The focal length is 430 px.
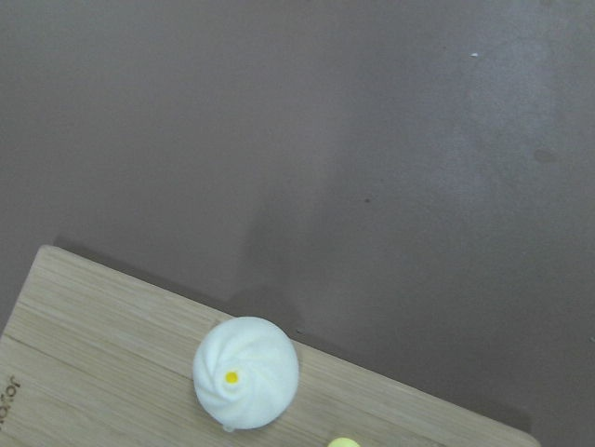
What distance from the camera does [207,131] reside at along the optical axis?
31.0cm

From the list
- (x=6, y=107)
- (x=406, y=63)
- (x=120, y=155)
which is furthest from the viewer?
(x=6, y=107)

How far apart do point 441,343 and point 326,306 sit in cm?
7.2

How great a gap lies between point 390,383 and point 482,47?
0.23m

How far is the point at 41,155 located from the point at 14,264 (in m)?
0.08

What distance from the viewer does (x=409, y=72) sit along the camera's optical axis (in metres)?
0.29

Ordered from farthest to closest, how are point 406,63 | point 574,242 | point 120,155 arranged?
point 120,155, point 406,63, point 574,242

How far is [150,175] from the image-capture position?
311mm

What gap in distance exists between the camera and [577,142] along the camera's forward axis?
269mm

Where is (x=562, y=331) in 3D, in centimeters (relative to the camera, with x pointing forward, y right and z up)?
(25.1, 15.5, -6.4)

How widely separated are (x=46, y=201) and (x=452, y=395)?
310 millimetres

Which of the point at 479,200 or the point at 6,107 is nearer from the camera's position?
the point at 479,200

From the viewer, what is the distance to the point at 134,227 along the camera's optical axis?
0.30 metres

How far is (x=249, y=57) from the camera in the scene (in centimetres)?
31.5

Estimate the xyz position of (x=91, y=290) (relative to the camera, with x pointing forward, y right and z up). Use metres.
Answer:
(0.282, -0.136, -0.045)

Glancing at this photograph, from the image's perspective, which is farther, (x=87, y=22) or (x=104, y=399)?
(x=87, y=22)

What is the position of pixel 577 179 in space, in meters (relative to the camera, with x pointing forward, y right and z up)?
(0.265, 0.173, 0.027)

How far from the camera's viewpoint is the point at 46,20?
1.148 feet

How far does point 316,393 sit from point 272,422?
31mm

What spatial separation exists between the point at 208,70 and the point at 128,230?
131 mm

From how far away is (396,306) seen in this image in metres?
0.27

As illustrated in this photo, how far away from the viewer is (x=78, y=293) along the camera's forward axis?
28.3 centimetres
